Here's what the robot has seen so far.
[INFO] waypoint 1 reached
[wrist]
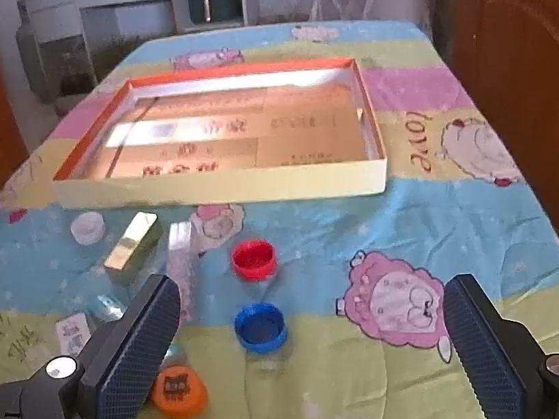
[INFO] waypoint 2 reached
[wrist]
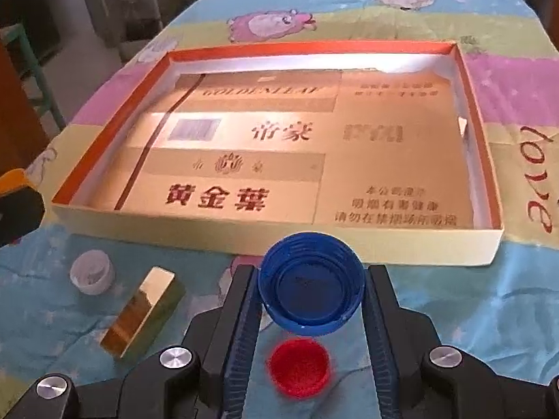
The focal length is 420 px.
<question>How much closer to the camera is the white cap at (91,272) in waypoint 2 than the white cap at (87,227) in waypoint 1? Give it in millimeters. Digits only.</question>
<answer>71</answer>
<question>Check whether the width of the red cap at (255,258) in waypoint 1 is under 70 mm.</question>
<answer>Yep.</answer>
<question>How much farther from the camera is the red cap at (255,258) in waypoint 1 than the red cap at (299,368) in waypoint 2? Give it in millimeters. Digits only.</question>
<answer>97</answer>
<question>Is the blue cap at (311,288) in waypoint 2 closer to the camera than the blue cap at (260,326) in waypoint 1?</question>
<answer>Yep.</answer>
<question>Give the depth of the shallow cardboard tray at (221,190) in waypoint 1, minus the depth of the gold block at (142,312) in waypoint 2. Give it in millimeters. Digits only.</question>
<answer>125</answer>
